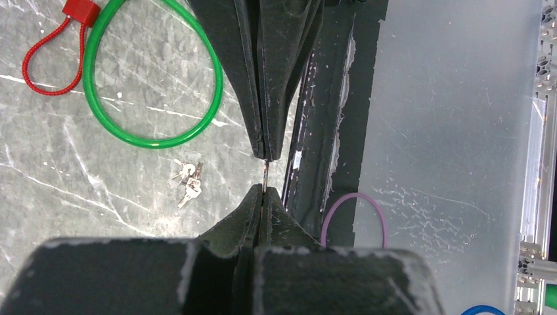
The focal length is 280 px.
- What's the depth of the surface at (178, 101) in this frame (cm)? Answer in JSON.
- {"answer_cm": 41.0}
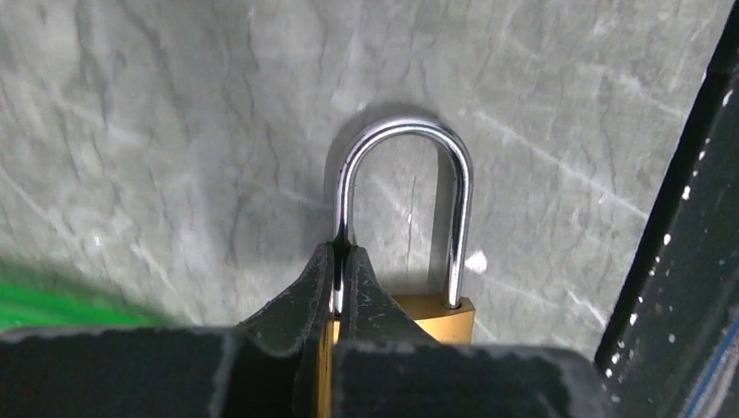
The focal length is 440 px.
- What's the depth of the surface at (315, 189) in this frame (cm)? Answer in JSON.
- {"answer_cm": 14.3}
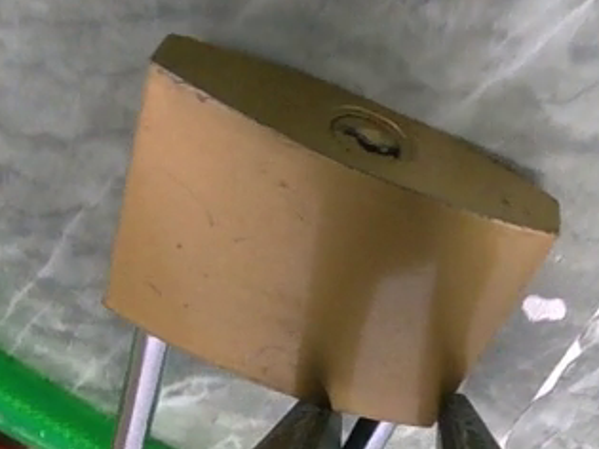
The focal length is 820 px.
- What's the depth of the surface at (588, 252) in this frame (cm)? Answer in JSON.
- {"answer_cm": 12.2}
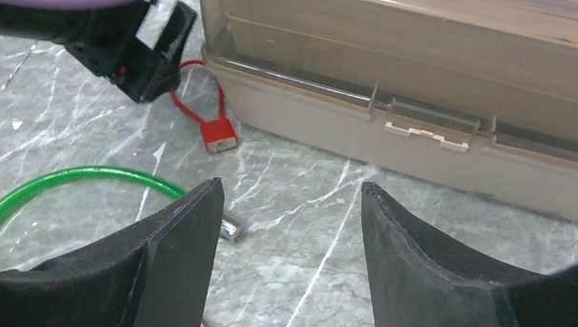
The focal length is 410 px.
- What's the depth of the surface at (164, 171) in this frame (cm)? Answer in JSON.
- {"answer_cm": 44.4}
